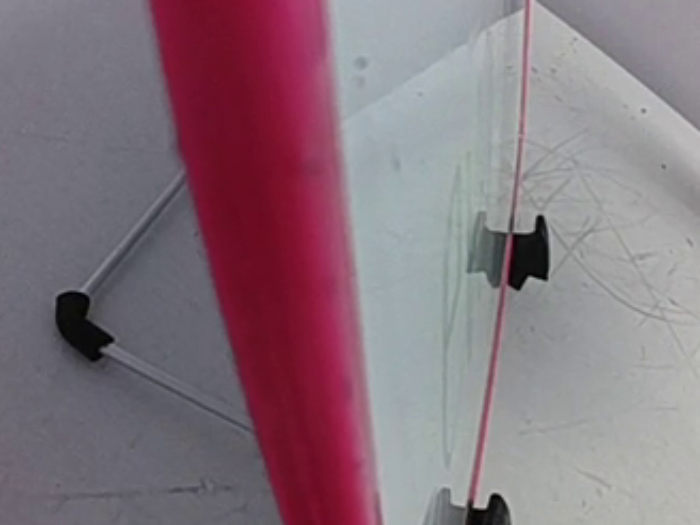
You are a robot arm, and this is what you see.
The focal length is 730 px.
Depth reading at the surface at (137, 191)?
Roughly 28.7 centimeters.

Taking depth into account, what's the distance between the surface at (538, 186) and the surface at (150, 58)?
Roughly 24.0 centimeters.

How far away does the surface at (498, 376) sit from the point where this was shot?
Roughly 31.4 centimeters.

